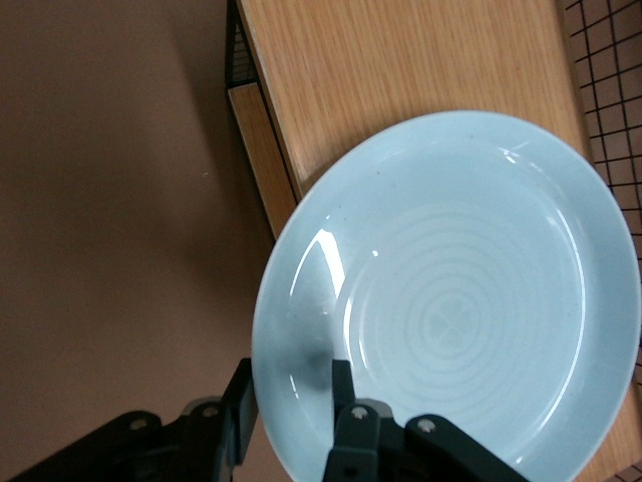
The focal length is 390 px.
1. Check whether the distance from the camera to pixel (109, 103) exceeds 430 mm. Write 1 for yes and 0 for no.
0
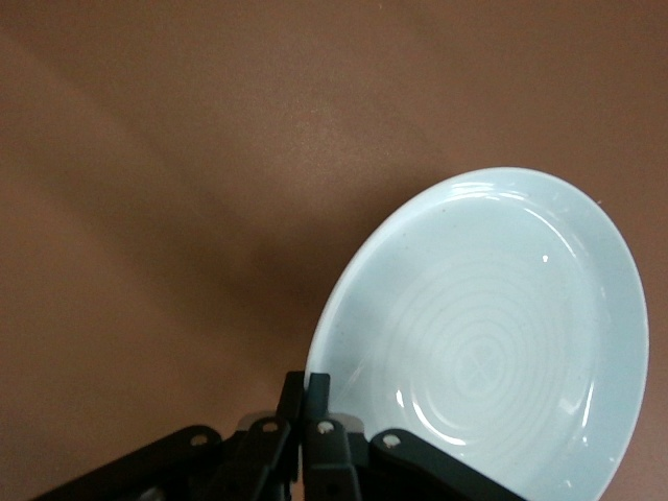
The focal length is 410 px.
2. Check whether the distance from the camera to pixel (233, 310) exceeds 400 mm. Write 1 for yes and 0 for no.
0
